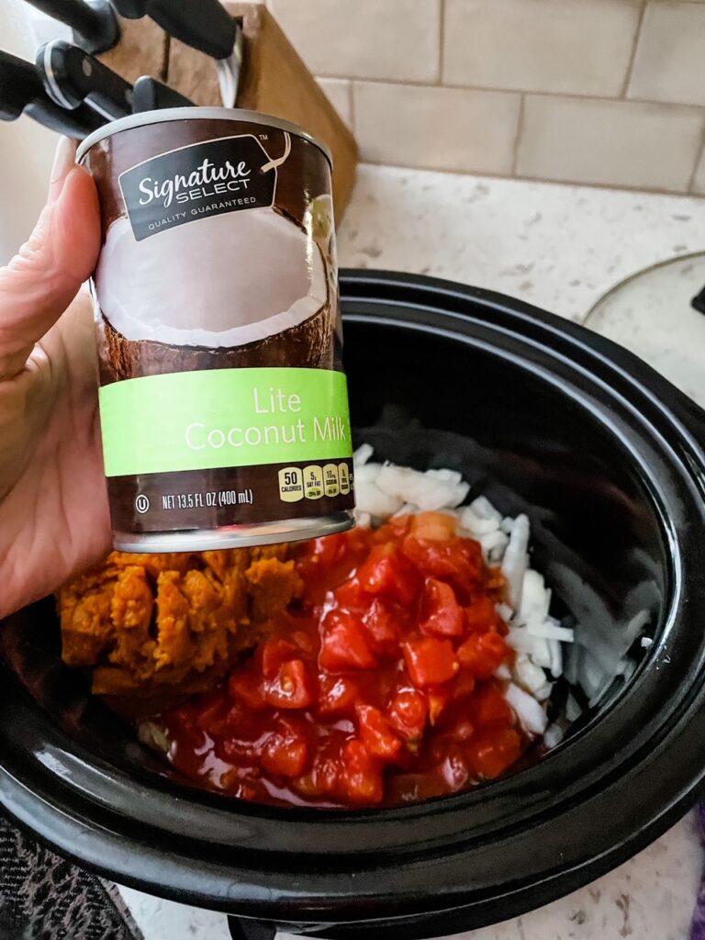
Question: What distance separates the metal can rim at (x=198, y=115) from the camera?
Answer: 11.5 inches

Question: What's the distance from my viewpoint to the spot at (x=285, y=686)?
Answer: 16.1 inches

Question: What distance separates the can of coconut milk from the camera?
Answer: 11.7 inches

Question: Along the viewing direction, how far away is the spot at (x=511, y=669)?
Answer: 17.3 inches

Question: The spot at (x=538, y=419) — depth?
Answer: 17.1 inches

Question: Compute the depth of the spot at (x=54, y=665) in camera coordinates.
Answer: 14.4 inches

